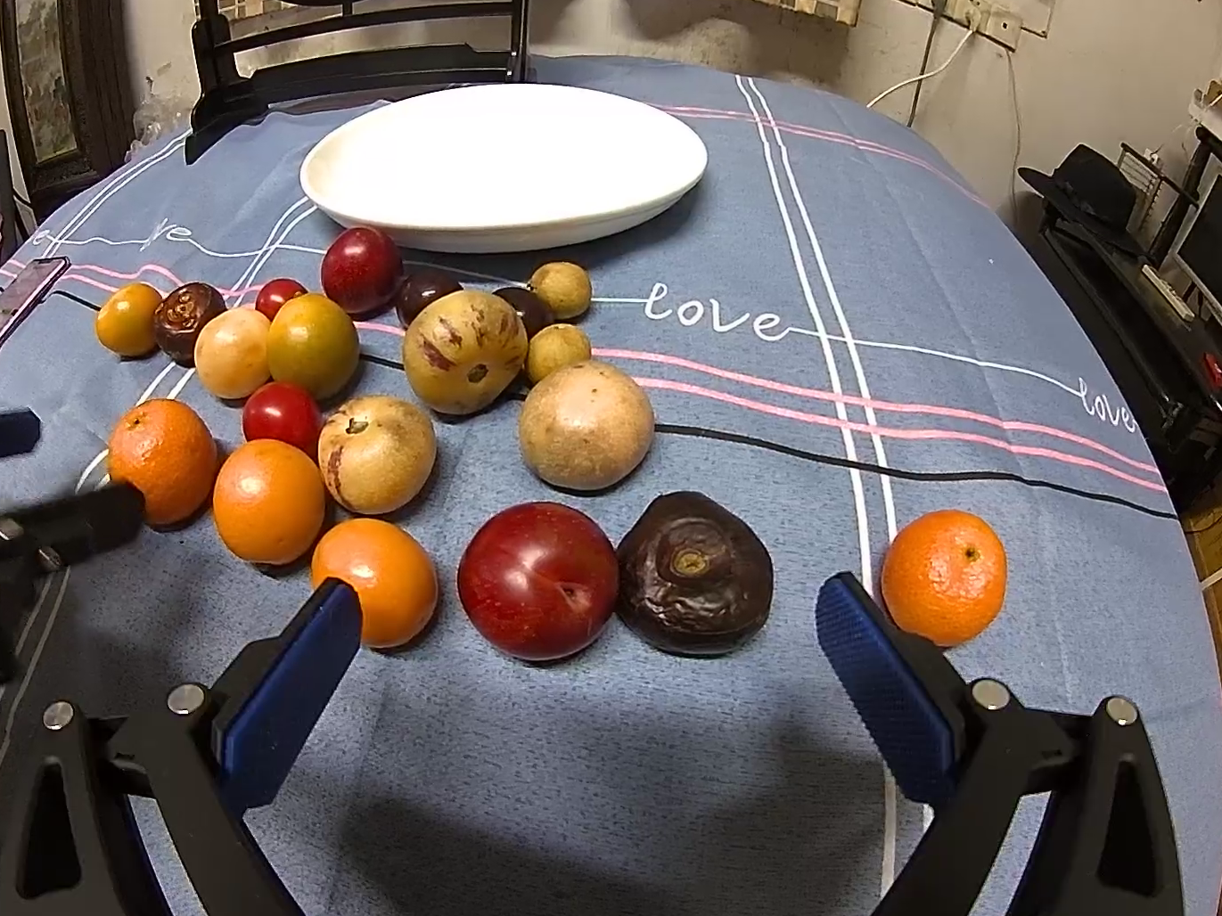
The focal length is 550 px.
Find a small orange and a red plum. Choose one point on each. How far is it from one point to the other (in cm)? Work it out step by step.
Small orange: at (943, 576), depth ≈ 13.3 cm
Red plum: at (537, 579), depth ≈ 12.5 cm
Difference in the image plane ≈ 11.7 cm
Depth difference = 13.3 − 12.5 = 0.8 cm
Straight-line distance = √(difference in the image plane² + depth difference²) = √(11.7² + 0.8²) = 11.7 cm
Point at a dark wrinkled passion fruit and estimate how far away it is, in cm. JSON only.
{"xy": [694, 572], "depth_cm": 14.0}
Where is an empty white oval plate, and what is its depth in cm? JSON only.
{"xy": [508, 164], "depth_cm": 33.8}
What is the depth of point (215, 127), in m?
0.42
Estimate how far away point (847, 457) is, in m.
0.19
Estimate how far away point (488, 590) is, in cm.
12.5
